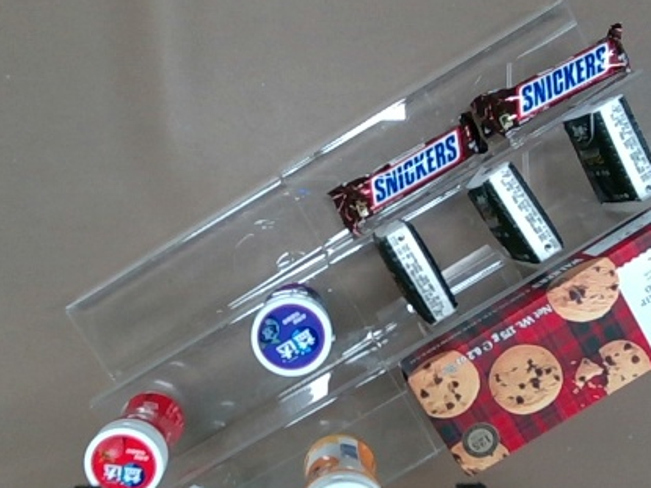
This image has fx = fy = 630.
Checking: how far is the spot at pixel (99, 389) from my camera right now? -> 0.578 m
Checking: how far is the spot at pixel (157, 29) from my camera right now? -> 0.563 m
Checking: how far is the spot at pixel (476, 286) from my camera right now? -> 0.576 m
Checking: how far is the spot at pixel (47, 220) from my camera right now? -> 0.569 m
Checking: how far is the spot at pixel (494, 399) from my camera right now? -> 0.419 m
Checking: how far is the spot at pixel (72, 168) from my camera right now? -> 0.567 m
